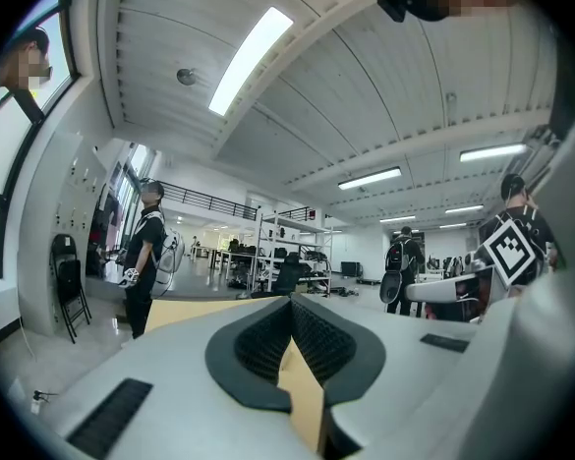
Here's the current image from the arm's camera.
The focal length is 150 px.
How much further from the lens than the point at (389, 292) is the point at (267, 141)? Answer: ~1.0 ft
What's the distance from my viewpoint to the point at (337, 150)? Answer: ~7.2 ft
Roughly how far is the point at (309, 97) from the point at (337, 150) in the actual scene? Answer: ~3.5 ft
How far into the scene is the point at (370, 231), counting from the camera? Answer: ~18.5 ft
